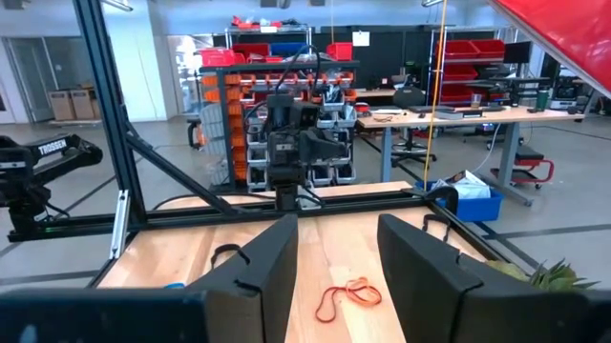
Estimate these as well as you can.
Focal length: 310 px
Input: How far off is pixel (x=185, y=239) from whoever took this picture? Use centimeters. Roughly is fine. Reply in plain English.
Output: Pixel (x=185, y=239) lies at roughly 69 centimeters from the camera.
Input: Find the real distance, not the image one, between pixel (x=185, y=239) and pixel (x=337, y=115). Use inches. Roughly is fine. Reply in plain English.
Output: The vector from pixel (x=185, y=239) to pixel (x=337, y=115) has a length of 67 inches.
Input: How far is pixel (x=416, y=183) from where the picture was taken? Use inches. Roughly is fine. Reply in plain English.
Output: Pixel (x=416, y=183) lies at roughly 111 inches from the camera.
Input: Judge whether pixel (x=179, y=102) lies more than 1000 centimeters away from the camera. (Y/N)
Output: N.
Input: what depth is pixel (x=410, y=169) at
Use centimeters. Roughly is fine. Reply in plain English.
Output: Pixel (x=410, y=169) appears at a camera distance of 325 centimeters.
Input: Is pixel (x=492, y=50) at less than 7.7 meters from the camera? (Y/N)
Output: Y.
